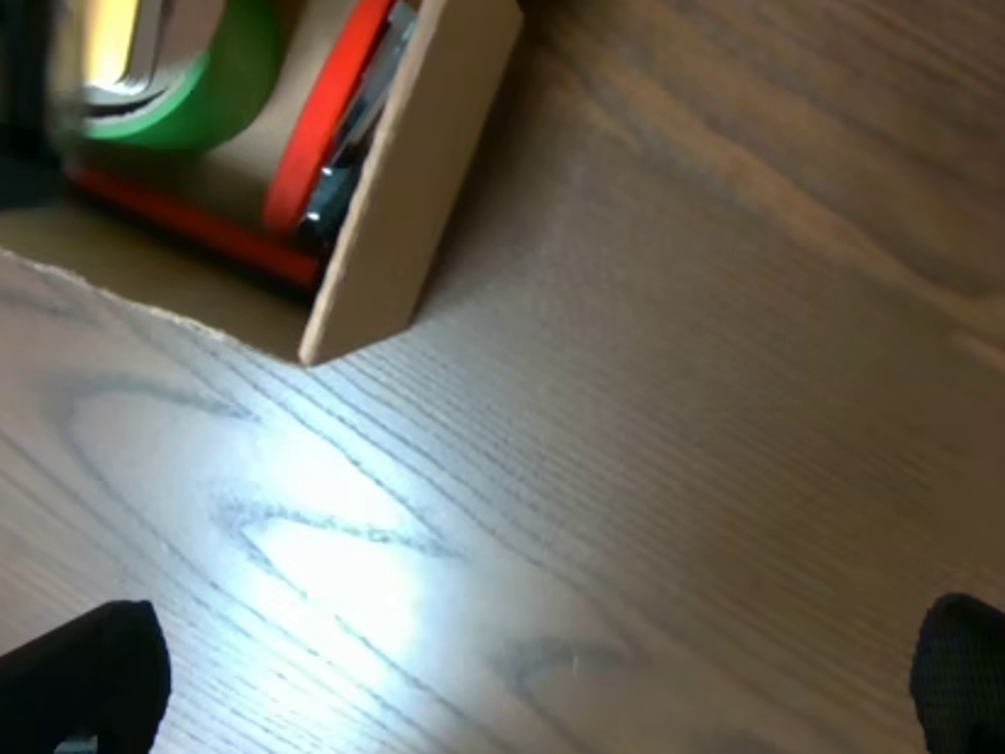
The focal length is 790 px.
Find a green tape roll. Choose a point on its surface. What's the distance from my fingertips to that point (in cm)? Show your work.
Where the fingertips would meet: pixel (532, 660), depth ≈ 9.5 cm
Green tape roll: pixel (213, 101), depth ≈ 28.8 cm
Ahead = object depth - fingertip depth = 28.8 - 9.5 = 19.3 cm
Right of the fingertips ≈ -11.7 cm
Down from the fingertips ≈ -13.3 cm
Straight-line distance = √(ahead² + right² + down²) = √(19.3² + (-11.7)² + (-13.3)²) = 26.2 cm
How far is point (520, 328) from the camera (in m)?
0.32
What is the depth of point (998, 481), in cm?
30.7
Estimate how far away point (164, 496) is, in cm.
35.3
